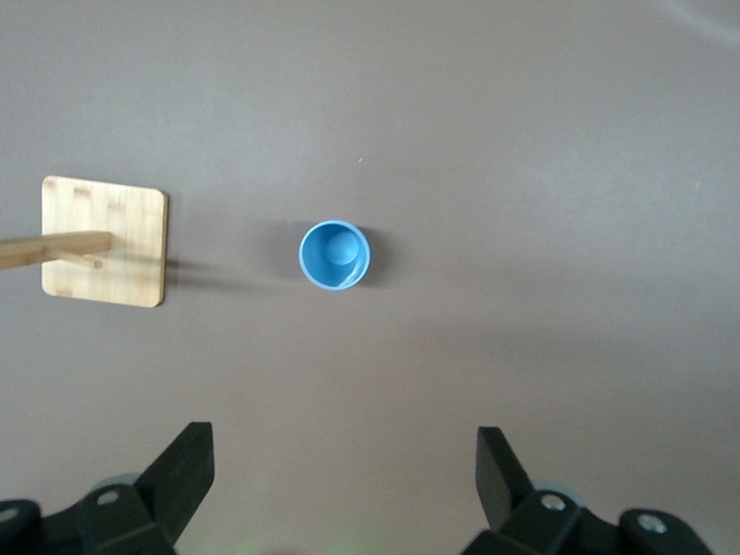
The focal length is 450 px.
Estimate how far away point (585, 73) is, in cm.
56.9
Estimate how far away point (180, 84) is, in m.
0.566
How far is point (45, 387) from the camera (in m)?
0.634
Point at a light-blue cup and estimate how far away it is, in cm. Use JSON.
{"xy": [335, 249], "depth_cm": 60.0}
